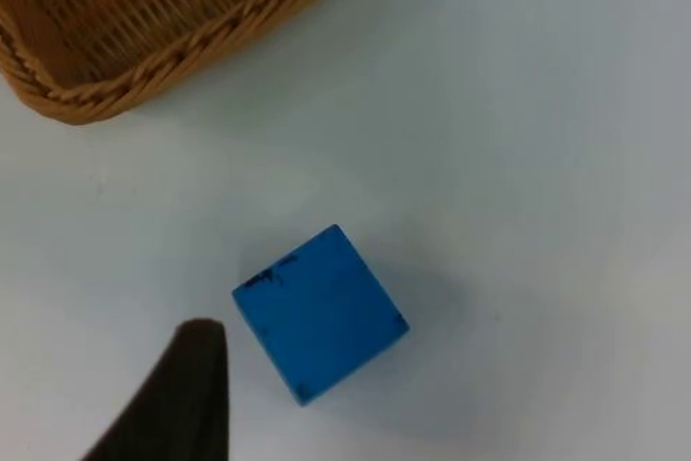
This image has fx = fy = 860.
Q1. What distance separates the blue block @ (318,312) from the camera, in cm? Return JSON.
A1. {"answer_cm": 32.6}

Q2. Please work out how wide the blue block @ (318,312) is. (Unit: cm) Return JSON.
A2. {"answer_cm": 5.0}

